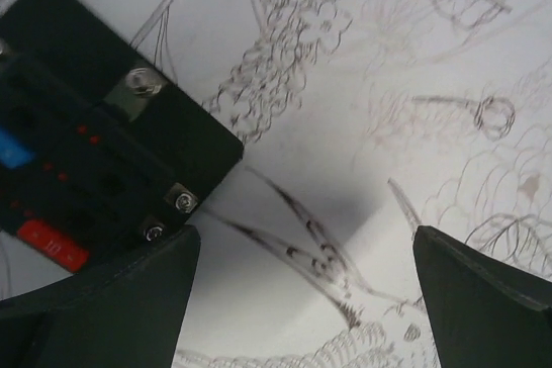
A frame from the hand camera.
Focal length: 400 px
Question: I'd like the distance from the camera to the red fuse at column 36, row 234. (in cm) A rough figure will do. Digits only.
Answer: 12

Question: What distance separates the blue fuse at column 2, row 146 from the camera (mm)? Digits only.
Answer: 112

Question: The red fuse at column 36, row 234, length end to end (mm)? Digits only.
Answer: 20

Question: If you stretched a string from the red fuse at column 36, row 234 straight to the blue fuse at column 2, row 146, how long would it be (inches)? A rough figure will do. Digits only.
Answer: 1

